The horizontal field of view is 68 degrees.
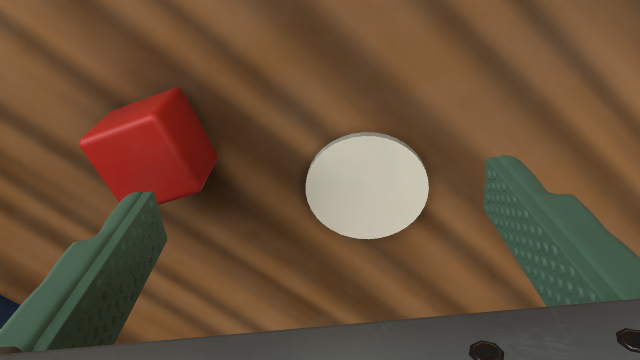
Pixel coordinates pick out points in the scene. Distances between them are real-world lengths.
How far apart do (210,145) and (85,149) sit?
0.263ft

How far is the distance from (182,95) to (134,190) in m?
0.07

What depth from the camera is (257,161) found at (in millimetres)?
351

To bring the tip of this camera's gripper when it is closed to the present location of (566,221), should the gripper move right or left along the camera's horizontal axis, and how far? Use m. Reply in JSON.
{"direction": "right", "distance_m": 0.060}

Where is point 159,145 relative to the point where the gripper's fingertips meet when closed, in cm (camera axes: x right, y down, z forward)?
(-9.8, -2.8, 12.8)

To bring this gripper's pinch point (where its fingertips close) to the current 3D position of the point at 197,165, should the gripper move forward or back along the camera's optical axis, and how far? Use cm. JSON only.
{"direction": "forward", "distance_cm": 14.9}

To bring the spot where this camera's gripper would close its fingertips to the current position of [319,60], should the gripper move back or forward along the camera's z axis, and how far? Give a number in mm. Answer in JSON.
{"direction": "forward", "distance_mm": 144}

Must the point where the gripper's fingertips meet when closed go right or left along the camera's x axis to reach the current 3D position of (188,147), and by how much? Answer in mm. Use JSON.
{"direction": "left", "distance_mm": 85}

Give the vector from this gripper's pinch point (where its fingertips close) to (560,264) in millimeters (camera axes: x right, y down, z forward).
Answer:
(55, 12, -55)

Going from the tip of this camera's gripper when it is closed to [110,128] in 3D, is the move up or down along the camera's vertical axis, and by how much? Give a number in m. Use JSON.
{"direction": "up", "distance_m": 0.038}

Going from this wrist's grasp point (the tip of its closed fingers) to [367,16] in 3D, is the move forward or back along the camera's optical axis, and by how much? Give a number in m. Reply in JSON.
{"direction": "forward", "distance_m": 0.128}

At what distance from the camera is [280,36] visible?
0.989 feet

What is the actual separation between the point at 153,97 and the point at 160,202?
0.230 ft

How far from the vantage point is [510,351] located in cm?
6.7

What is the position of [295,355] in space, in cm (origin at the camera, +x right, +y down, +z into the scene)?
(-0.4, 2.6, 7.1)

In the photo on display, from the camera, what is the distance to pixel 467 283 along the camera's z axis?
15.71 inches

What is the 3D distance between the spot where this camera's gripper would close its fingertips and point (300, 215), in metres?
0.21

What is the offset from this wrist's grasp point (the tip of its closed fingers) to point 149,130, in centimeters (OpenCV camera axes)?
(-10.3, -3.7, 12.3)

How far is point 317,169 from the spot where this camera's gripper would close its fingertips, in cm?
18.1

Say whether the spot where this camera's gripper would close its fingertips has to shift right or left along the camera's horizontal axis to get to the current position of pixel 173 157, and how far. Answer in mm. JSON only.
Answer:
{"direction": "left", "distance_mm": 91}
